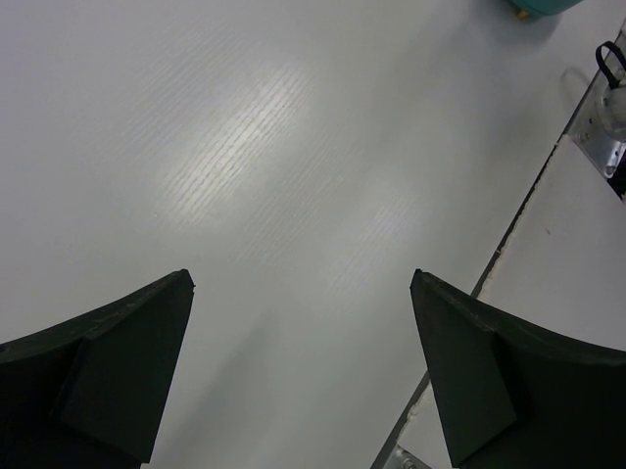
Looking through the camera, point [338, 305] is about 34.0 cm away.
Looking through the camera, point [505, 182] is about 42.3 cm away.
Looking through the camera, point [494, 184] is about 41.7 cm away.
Looking through the camera, point [34, 369] is about 6.9 cm away.
Looking through the camera, point [380, 402] is about 34.8 cm away.
Looking through the camera, point [410, 157] is about 38.0 cm away.
